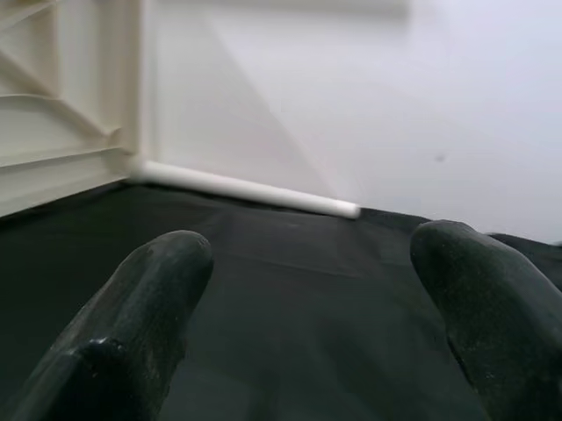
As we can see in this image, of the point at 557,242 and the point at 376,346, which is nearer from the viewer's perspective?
the point at 376,346

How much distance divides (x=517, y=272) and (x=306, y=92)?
534mm

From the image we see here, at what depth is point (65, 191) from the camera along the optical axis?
46.2 centimetres

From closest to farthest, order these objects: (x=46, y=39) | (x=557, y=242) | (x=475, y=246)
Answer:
(x=475, y=246)
(x=46, y=39)
(x=557, y=242)

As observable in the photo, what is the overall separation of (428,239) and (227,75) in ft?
1.824

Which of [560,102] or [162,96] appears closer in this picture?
[560,102]

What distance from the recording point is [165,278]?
73 mm

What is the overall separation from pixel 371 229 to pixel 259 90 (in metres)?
0.288

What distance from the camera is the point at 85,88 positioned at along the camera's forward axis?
475mm

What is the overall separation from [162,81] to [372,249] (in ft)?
1.479

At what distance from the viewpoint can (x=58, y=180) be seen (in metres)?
0.450

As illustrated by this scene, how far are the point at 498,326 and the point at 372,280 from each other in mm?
276

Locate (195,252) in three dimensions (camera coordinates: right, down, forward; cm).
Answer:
(-2.2, 1.2, 8.8)

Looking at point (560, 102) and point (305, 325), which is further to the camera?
point (560, 102)

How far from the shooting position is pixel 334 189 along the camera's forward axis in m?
0.587

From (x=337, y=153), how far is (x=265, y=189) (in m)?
0.130

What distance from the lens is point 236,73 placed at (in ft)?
1.917

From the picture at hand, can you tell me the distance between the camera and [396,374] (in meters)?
0.218

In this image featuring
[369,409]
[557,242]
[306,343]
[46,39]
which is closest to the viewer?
[369,409]

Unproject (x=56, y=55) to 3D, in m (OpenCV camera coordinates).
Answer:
(-0.271, -0.181, 0.423)

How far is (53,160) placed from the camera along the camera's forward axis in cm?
44.2

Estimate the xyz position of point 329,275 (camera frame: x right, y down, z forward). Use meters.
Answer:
(0.045, 0.066, 0.336)

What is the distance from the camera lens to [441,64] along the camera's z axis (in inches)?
20.09
